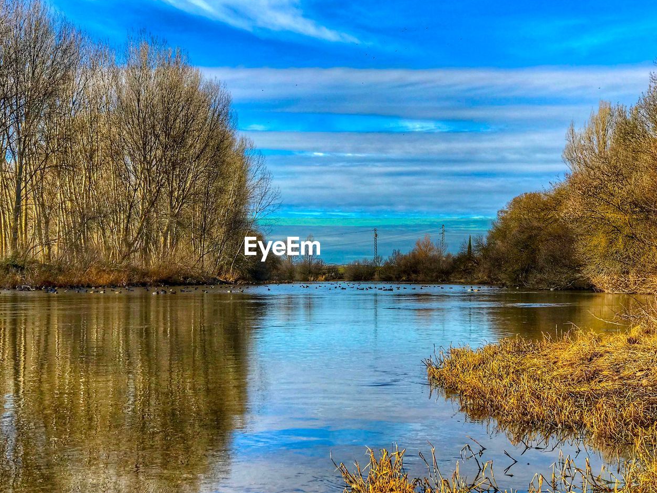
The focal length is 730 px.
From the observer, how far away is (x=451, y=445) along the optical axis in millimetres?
7062

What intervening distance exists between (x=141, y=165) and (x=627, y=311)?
117 ft

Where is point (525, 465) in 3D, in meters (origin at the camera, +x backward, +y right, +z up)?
(-6.51, 1.77, -1.97)

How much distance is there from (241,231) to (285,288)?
8.19m

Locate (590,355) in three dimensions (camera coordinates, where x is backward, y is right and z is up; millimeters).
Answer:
(-10453, 3777, -1572)

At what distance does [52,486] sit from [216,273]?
54214mm

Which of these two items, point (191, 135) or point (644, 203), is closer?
point (644, 203)

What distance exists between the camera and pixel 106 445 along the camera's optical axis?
6811 millimetres

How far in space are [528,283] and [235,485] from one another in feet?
179

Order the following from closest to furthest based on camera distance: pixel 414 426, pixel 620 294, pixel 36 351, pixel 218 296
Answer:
1. pixel 414 426
2. pixel 36 351
3. pixel 218 296
4. pixel 620 294

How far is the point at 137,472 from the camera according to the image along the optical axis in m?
5.94

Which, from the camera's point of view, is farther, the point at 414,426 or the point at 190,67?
the point at 190,67

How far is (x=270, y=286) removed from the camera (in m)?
62.0

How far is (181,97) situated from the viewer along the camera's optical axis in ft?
169

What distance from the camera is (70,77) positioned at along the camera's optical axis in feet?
155

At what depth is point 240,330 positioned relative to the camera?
18.7 meters

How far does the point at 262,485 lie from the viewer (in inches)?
225

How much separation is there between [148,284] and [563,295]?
2641 cm

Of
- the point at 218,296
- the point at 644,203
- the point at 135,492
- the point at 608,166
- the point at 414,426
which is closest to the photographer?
the point at 135,492

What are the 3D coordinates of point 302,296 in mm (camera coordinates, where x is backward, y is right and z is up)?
(-41720, -1472, -2881)

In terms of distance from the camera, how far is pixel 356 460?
6518 mm

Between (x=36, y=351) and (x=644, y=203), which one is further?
(x=644, y=203)

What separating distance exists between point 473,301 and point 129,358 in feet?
80.8
